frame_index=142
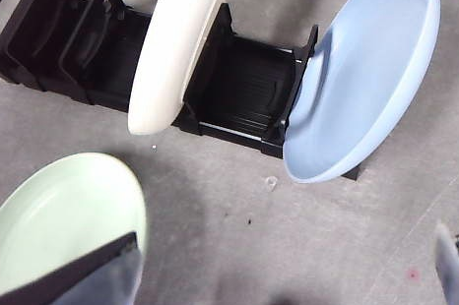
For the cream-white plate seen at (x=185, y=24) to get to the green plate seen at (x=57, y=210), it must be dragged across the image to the left.
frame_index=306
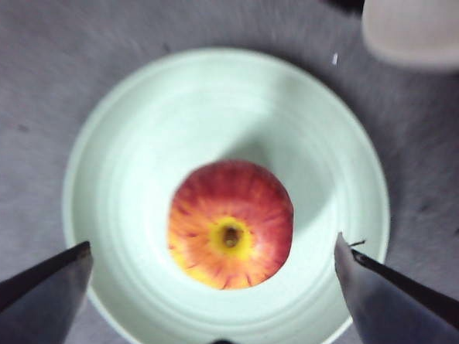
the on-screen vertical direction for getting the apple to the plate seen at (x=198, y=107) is up
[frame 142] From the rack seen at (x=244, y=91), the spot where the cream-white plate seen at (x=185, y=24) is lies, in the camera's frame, 2 centimeters left, 2 centimeters up and 16 centimeters back.
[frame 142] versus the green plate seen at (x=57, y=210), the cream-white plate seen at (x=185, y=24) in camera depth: closer
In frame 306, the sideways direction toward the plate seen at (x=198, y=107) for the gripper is left.
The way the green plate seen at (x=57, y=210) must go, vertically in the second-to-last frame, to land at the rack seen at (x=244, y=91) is up.
